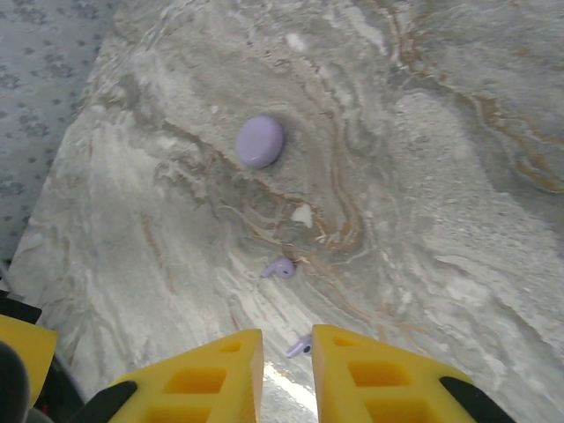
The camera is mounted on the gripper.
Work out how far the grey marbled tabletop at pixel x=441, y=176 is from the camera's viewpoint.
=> about 23.6 cm
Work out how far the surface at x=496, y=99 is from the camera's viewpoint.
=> about 22.7 cm
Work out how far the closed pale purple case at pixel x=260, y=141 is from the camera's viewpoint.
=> about 31.0 cm
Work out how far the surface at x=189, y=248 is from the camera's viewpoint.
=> about 35.9 cm
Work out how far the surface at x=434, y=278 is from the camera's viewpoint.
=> about 22.4 cm
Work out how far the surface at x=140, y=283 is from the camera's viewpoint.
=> about 39.0 cm
